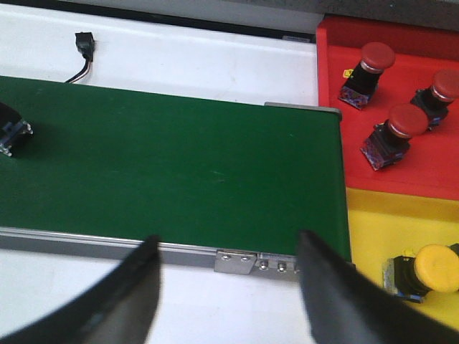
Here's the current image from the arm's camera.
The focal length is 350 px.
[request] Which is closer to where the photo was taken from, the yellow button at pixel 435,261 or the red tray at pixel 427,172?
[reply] Pretty sure it's the yellow button.
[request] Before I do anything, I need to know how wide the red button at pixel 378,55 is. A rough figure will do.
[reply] Looks like 3 cm.
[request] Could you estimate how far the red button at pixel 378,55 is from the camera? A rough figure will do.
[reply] Depth: 38 cm.
